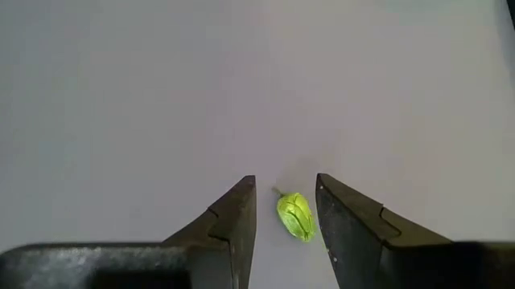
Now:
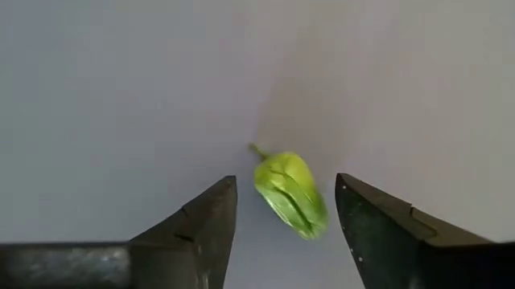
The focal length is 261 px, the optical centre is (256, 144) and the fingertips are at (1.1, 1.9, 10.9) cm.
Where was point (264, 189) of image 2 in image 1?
[282, 212]
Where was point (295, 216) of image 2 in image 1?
[298, 227]
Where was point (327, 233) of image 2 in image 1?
[315, 238]
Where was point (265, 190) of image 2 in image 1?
[283, 212]
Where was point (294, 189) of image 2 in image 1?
[299, 212]
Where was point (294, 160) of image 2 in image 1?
[300, 197]
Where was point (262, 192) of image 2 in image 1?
[281, 213]
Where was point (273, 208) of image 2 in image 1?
[286, 224]
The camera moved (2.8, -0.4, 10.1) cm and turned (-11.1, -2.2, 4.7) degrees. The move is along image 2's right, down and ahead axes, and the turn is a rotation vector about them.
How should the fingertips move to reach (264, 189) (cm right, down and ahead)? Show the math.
Same point in image 1: (282, 212)
Lens distortion: small
Corrected for the turn = (282, 212) rotated by (11.1, 2.2, -4.7) degrees = (295, 158)
Disparity in x = 295 − 264 = 31 px
Pixels from centre = 295 − 256 = 39 px
Depth = (focal length × move right − pixels from centre × move ahead) ÷ disparity = (261 × 2.8 − 39 × 10.1) ÷ 31 = (730.8 − 393.9) ÷ 31 = 336.9 ÷ 31 = 10.9 cm
Right of the camera = (x − centre x) × depth ÷ focal length = (264 − 256) × 10.9 ÷ 261 = 0.3 cm
Down from the camera = (y − centre y) × depth ÷ focal length = (189 − 144) × 10.9 ÷ 261 = 1.9 cm
From the fingertips = (right, down, depth) − fingertips = (0.3, 1.9, 10.9) − (1.1, 1.9, 10.9) = (-0.8, 0.0, 0.0) cm
Would the fingertips close on that exact spot? yes
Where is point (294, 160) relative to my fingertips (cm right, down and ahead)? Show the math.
Same point in image 1: (300, 197)
Lens distortion: small, but the point shifts too little to triangulate reliably
Depth ≈ 11.4 cm
Right of the camera = (x − centre x) × depth ÷ focal length = (294 − 256) × 11.4 ÷ 261 = 1.7 cm
Down from the camera = (y − centre y) × depth ÷ focal length = (160 − 144) × 11.4 ÷ 261 = 0.7 cm
From the fingertips = (right, down, depth) − fingertips = (1.7, 0.7, 11.4) − (1.1, 1.9, 10.9) = (0.6, -1.2, 0.5) cm
Would the fingertips close on that exact spot? maybe
